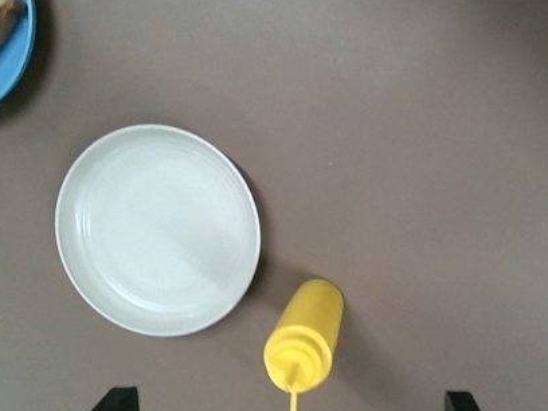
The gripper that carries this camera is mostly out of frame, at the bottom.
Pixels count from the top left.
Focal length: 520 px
### I want to know the distance between the gripper fingertips and the yellow squeeze bottle at (302, 341). Measure in cm. Roughly is fine. Just the number.
19

